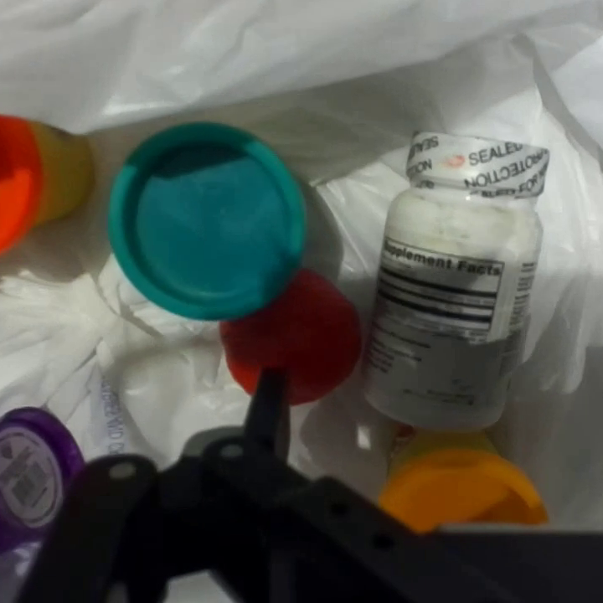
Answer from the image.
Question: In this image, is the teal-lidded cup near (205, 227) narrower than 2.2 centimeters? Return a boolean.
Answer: false

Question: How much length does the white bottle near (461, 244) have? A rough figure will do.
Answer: 8 centimeters

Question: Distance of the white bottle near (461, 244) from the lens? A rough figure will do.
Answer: 16 centimeters

